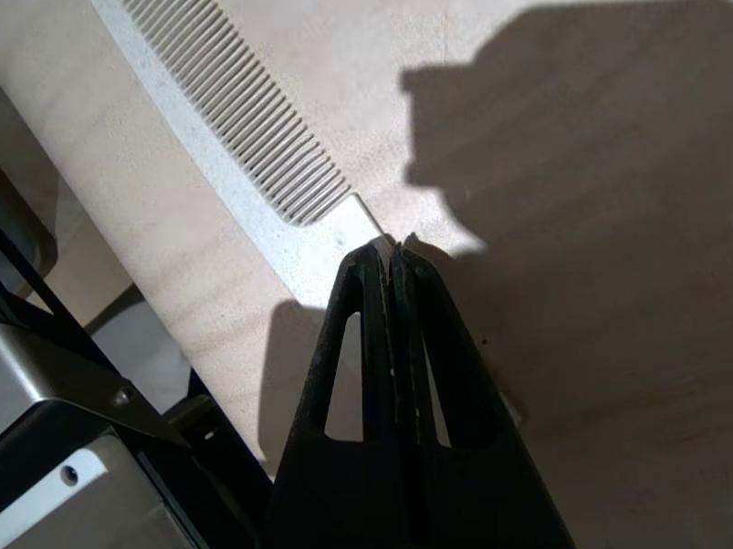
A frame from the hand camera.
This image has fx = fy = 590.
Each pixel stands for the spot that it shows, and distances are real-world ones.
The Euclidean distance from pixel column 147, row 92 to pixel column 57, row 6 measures 4 centimetres.
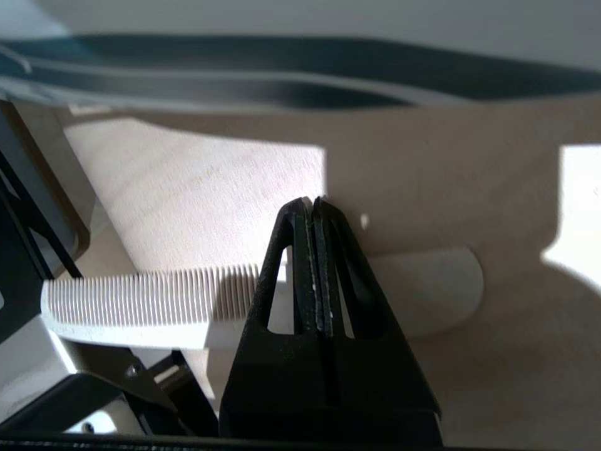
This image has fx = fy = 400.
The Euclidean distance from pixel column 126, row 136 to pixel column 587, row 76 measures 14 centimetres.
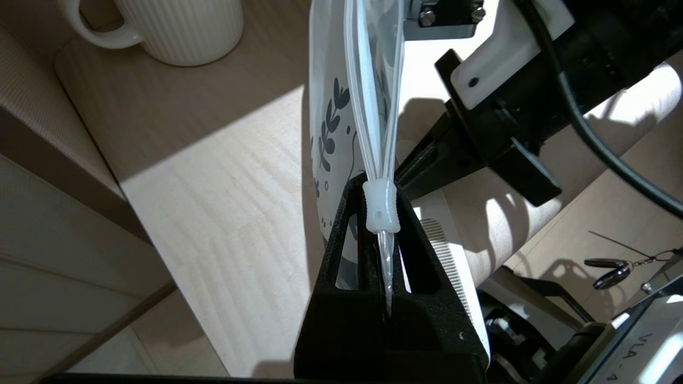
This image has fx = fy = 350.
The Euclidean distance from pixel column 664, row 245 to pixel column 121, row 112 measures 153 centimetres.
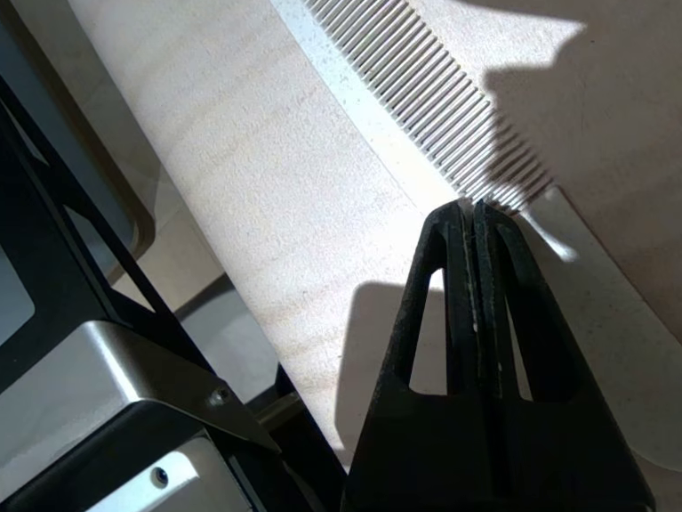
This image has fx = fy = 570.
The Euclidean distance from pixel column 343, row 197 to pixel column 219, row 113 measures 4 centimetres.
